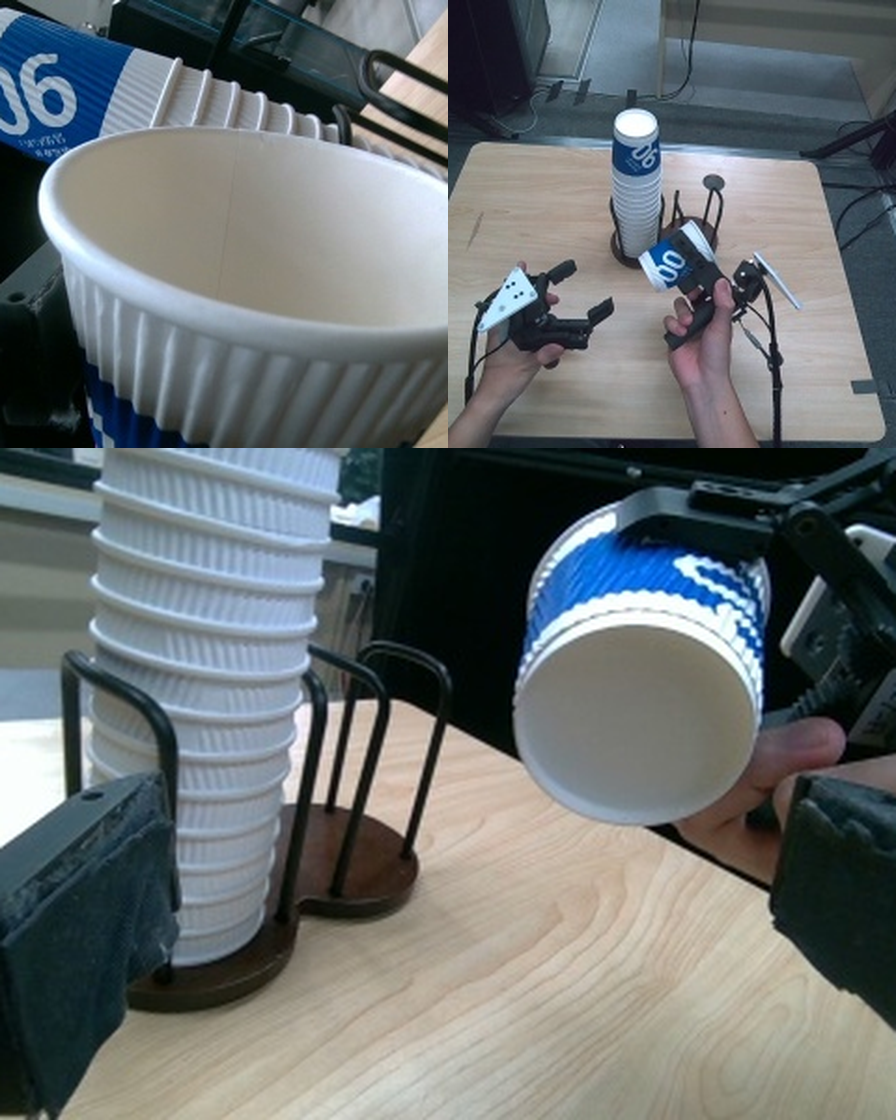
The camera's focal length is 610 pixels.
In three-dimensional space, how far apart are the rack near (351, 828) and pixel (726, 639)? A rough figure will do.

206 millimeters.

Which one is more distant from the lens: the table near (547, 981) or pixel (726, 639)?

The table near (547, 981).

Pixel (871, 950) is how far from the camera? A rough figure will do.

76 millimeters.

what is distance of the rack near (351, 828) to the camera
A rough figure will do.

303 millimeters.

